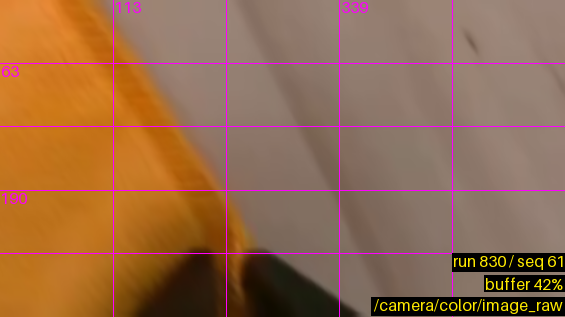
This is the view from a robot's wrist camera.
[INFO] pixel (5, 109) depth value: 0.10 m
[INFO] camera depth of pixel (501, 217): 0.11 m
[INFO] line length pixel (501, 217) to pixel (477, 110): 0.02 m
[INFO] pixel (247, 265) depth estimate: 0.10 m
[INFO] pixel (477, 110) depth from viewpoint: 0.12 m
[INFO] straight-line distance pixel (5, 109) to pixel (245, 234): 0.05 m
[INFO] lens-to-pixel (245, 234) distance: 0.11 m
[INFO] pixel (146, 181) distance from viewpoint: 0.10 m
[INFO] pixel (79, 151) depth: 0.10 m
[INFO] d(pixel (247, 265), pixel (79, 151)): 0.04 m
